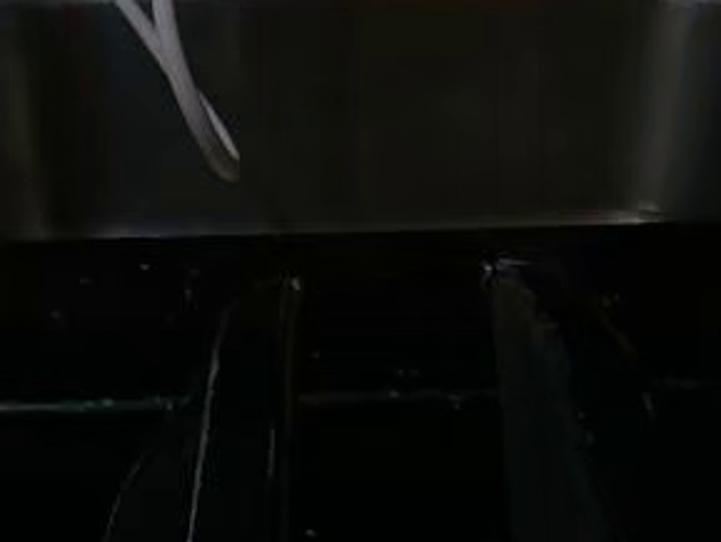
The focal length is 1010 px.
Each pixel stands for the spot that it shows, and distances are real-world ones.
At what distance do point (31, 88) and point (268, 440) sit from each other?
21.96 inches

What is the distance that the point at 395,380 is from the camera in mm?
191

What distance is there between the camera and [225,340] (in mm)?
90

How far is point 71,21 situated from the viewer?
1.923 ft

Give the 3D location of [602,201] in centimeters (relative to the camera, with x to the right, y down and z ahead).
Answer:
(15.7, -4.8, 65.6)

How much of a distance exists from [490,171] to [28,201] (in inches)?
11.61

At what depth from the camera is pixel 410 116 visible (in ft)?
2.08

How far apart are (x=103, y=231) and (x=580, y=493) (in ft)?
1.96

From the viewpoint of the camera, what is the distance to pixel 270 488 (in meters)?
0.07

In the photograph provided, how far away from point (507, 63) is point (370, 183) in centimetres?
11.7

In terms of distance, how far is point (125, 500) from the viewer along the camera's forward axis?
0.07 m

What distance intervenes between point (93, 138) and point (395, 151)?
192 millimetres

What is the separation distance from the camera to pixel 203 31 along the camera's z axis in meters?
0.60

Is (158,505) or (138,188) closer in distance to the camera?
(158,505)

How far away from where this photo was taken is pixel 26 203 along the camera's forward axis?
2.008ft

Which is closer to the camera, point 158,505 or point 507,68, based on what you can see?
point 158,505

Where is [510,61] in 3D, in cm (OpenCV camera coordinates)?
(9.4, -13.3, 62.2)

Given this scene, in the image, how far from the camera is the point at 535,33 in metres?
0.61

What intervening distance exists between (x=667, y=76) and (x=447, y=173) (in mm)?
149

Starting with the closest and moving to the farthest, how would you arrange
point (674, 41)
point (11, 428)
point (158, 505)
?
point (158, 505)
point (11, 428)
point (674, 41)

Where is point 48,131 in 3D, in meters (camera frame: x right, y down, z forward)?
(-0.193, -0.087, 0.603)

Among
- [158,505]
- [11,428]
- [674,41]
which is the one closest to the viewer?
[158,505]

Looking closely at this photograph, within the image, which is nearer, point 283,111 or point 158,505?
point 158,505
